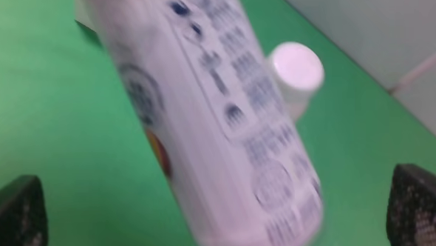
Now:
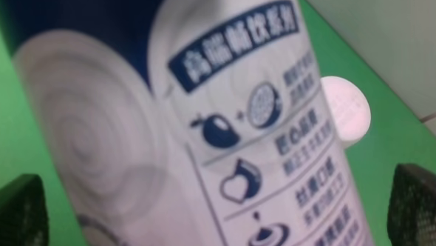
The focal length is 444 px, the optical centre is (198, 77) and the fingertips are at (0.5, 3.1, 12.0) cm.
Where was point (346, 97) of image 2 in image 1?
[303, 58]
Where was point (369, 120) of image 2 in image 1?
[322, 77]
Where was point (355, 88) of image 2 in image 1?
[311, 52]
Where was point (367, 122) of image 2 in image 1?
[320, 78]
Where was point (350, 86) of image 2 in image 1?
[306, 49]
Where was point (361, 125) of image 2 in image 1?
[314, 79]
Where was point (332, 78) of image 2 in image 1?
[292, 45]
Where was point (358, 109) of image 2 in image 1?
[312, 67]
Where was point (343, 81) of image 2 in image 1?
[300, 46]
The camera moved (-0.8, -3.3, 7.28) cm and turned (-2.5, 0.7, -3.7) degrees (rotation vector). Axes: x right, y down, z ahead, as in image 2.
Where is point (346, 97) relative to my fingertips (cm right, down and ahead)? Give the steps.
In image 1: (303, 58)
Lens distortion: small
Corrected for the turn = (303, 58) rotated by (2.5, -0.7, 3.7) degrees = (299, 45)
Shift in y = 45 - 97 = -52 px
Pixels from centre = 45 - 77 = -32 px
Depth = (focal length * move down - pixels from centre * move ahead) / shift = (444 * (-3.3) - (-32) * 7.28) / (-52) = (-1465.2 - (-232.96)) / (-52) = -1232.24 / (-52) = 23.7 cm
Right of the camera = (x - centre x) * depth / focal length = (346 - 198) * 23.7 / 444 = 7.9 cm
Down from the camera = (y - centre y) * depth / focal length = (97 - 77) * 23.7 / 444 = 1.1 cm
Offset = (right, down, depth) - fingertips = (7.9, 1.1, 23.7) - (0.5, 3.1, 12.0) = (7.4, -2.0, 11.7) cm
Between the fingers? no
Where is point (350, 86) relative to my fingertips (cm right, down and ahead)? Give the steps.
In image 1: (306, 49)
Lens distortion: small
Corrected for the turn = (306, 49) rotated by (2.5, -0.7, 3.7) degrees = (303, 36)
Shift in y = 36 - 86 = -50 px
Pixels from centre = 36 - 77 = -41 px
Depth = (focal length * move down - pixels from centre * move ahead) / shift = (444 * (-3.3) - (-41) * 7.28) / (-50) = (-1465.2 - (-298.48)) / (-50) = -1166.72 / (-50) = 23.3 cm
Right of the camera = (x - centre x) * depth / focal length = (350 - 198) * 23.3 / 444 = 8.0 cm
Down from the camera = (y - centre y) * depth / focal length = (86 - 77) * 23.3 / 444 = 0.5 cm
Offset = (right, down, depth) - fingertips = (8.0, 0.5, 23.3) - (0.5, 3.1, 12.0) = (7.5, -2.6, 11.3) cm
Between the fingers? no
